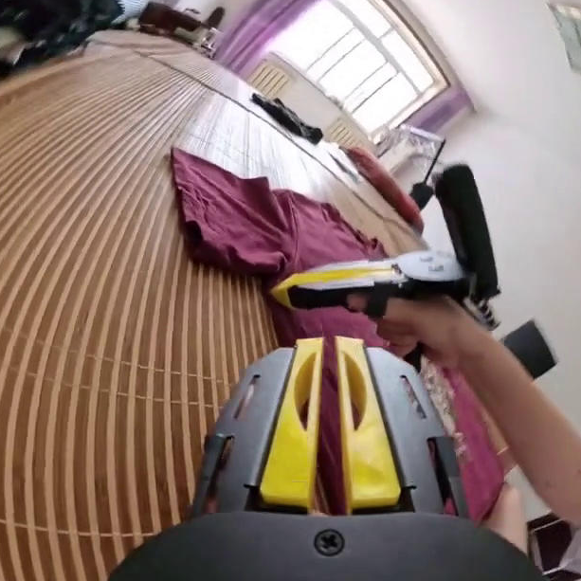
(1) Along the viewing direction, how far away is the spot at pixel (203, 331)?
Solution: About 0.327 m from the camera.
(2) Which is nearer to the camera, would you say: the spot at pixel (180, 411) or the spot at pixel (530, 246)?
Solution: The spot at pixel (180, 411) is closer.
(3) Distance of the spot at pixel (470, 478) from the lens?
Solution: 0.519 m from the camera.
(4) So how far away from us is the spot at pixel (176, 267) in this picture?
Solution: 0.359 m from the camera.
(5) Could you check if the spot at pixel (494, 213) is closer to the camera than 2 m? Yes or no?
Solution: No
